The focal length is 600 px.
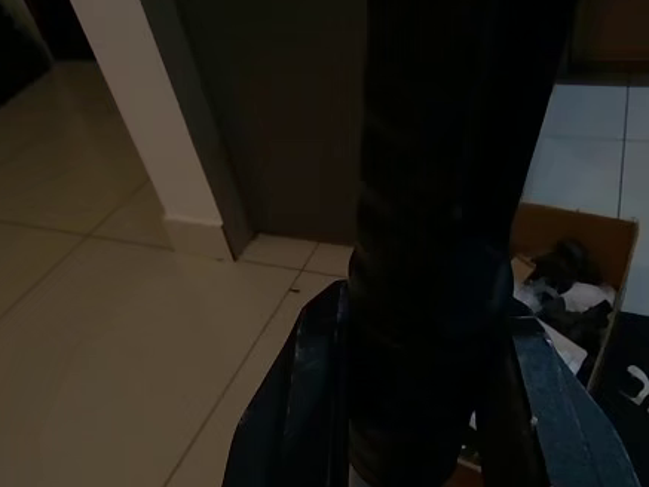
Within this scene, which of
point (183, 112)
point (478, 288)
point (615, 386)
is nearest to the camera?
point (478, 288)

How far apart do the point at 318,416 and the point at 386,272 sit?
0.063 ft

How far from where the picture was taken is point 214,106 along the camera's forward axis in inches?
40.87

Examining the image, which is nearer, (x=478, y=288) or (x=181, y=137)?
(x=478, y=288)

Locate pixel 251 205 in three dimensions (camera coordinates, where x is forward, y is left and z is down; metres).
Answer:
(1.172, 0.140, -0.075)

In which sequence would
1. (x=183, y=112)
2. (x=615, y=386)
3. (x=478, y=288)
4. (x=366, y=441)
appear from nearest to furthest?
(x=478, y=288) < (x=366, y=441) < (x=615, y=386) < (x=183, y=112)

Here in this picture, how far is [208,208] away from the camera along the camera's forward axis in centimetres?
111.0

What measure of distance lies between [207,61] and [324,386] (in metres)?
0.980

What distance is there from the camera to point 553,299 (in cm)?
83.6

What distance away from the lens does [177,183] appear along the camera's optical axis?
110.1 cm

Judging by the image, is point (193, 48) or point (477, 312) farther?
point (193, 48)

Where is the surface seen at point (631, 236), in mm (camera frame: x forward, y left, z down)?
(798, -430, -9)

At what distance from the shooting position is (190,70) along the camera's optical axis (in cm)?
98.6

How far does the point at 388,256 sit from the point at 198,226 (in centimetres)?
110.4

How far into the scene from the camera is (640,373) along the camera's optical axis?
0.802m

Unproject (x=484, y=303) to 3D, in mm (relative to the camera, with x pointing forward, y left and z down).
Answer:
(77, -21, 8)

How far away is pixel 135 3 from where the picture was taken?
884 mm

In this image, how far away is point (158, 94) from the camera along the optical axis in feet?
3.207

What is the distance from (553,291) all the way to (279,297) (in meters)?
0.471

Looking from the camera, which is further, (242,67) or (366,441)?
(242,67)

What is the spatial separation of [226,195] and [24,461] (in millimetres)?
531

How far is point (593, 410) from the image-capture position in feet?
0.234

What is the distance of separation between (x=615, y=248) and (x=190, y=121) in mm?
705
